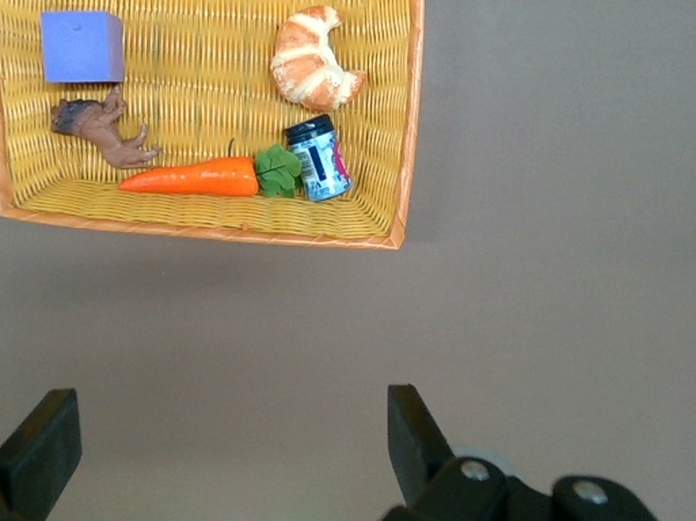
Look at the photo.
Query: Where does the small can sit relative to the end effector, in its frame, along all three axes?
1) right 53 millimeters, then down 81 millimeters, then forward 355 millimeters
2) left 53 millimeters, then down 81 millimeters, then forward 355 millimeters
3) left 53 millimeters, then up 81 millimeters, then forward 355 millimeters
4) right 53 millimeters, then up 81 millimeters, then forward 355 millimeters
Result: 4
Query: What two moves in the plane at right angles to the fingers would put the TCP in line with the purple cube?
1) right 157 millimeters, then down 169 millimeters
2) right 157 millimeters, then up 169 millimeters
3) left 157 millimeters, then down 169 millimeters
4) left 157 millimeters, then up 169 millimeters
Result: 4
Query: Whether the carrot is to the gripper's right.
1) Yes
2) No
Result: 2
Query: how much do i slide the jaws over and up or down so they're lined up on the brown toy animal near 84,118
1) right 169 millimeters, then up 101 millimeters
2) left 169 millimeters, then up 101 millimeters
3) right 169 millimeters, then down 101 millimeters
4) left 169 millimeters, then down 101 millimeters
Result: 2
Query: How far should I advance the hand so its fingertips are level with the carrot?
1) 373 millimeters
2) 255 millimeters
Result: 1
